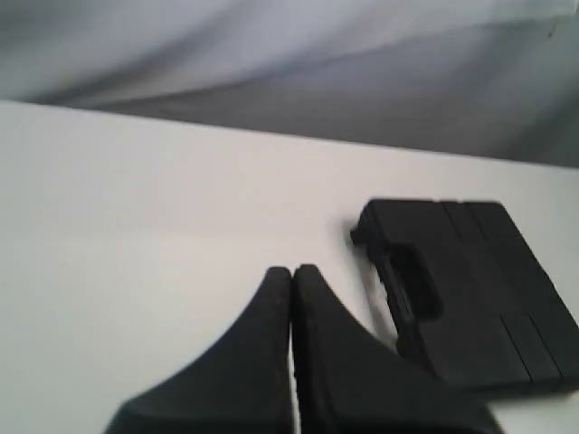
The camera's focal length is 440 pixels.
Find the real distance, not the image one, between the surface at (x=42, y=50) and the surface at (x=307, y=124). 58.7 centimeters
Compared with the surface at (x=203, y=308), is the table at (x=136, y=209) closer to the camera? nope
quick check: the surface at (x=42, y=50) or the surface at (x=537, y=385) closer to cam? the surface at (x=537, y=385)
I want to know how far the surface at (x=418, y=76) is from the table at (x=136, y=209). 71.4 centimeters
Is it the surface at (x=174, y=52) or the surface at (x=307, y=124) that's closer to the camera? the surface at (x=174, y=52)
